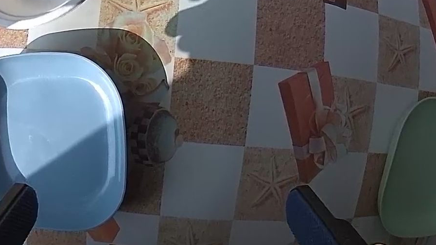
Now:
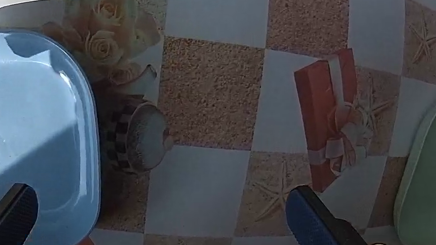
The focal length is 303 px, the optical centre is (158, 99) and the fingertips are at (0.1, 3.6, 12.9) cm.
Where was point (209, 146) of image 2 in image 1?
[211, 143]
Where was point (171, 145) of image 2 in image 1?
[181, 142]
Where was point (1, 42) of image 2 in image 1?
[47, 62]
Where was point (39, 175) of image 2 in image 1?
[73, 168]
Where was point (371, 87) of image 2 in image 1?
[347, 93]
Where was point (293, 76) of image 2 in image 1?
[277, 86]
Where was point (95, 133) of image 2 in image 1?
[123, 133]
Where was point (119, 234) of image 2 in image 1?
[139, 216]
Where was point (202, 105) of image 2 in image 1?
[205, 110]
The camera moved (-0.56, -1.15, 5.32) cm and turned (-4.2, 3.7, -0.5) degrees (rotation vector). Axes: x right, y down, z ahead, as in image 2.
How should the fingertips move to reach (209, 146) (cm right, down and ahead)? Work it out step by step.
Same point in image 1: (211, 143)
Lens distortion: small
Corrected for the turn = (211, 143) rotated by (4.2, -3.7, 0.5) degrees = (190, 121)
Parallax in y = 121 - 146 = -25 px
Pixels from centre = 121 - 99 = 22 px
Depth = (focal length * move down - pixels from centre * move ahead) / parallax = (303 * (-1.15) - 22 * 5.32) / (-25) = (-348.45 - 117.04) / (-25) = -465.49 / (-25) = 18.6 cm
Right of the camera = (x - centre x) * depth / focal length = (209 - 158) * 18.6 / 303 = 3.1 cm
Down from the camera = (y - centre y) * depth / focal length = (146 - 99) * 18.6 / 303 = 2.9 cm
From the fingertips = (right, down, depth) - fingertips = (3.1, 2.9, 18.6) - (0.1, 3.6, 12.9) = (3.0, -0.7, 5.7) cm
Is that point where the fingertips would close? no
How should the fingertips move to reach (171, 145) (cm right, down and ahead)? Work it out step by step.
Same point in image 1: (181, 142)
Lens distortion: small
Corrected for the turn = (181, 142) rotated by (4.2, -3.7, 0.5) degrees = (161, 120)
Parallax in y = 120 - 145 = -25 px
Pixels from centre = 120 - 99 = 21 px
Depth = (focal length * move down - pixels from centre * move ahead) / parallax = (303 * (-1.15) - 21 * 5.32) / (-25) = (-348.45 - 111.72) / (-25) = -460.17 / (-25) = 18.4 cm
Right of the camera = (x - centre x) * depth / focal length = (171 - 158) * 18.4 / 303 = 0.8 cm
Down from the camera = (y - centre y) * depth / focal length = (145 - 99) * 18.4 / 303 = 2.8 cm
From the fingertips = (right, down, depth) - fingertips = (0.8, 2.8, 18.4) - (0.1, 3.6, 12.9) = (0.7, -0.8, 5.5) cm
Is that point where the fingertips would close? no
